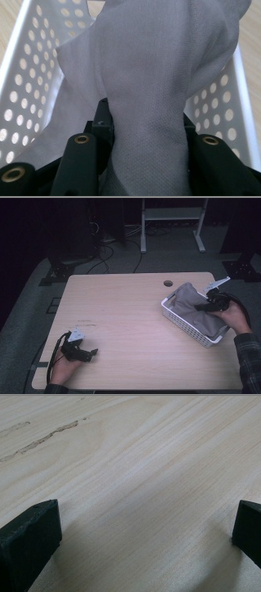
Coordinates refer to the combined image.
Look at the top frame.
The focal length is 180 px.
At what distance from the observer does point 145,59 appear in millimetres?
77

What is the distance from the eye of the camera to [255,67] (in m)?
0.223

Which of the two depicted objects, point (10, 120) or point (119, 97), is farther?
point (10, 120)

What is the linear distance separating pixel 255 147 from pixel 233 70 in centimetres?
4.8

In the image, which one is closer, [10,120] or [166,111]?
[166,111]

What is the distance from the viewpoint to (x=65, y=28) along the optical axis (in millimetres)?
189

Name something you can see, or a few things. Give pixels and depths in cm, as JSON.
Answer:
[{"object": "cloth", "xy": [149, 82], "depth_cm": 7.5}, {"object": "basket", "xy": [22, 82], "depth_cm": 13.5}]

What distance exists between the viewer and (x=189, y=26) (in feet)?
0.251

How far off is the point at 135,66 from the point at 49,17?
0.448 ft

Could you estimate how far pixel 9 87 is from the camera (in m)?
0.118

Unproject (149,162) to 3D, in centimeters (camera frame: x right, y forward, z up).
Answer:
(0.7, 6.5, -2.4)

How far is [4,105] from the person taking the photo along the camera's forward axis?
4.51 inches

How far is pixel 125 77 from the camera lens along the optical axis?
0.266 feet

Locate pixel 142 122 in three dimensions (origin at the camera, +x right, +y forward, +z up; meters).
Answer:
(0.005, 0.071, -0.009)

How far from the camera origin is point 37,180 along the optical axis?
5.9cm

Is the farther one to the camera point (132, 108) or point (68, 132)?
point (68, 132)

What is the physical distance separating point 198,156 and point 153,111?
0.075 ft

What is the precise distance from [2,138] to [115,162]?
3.70 inches
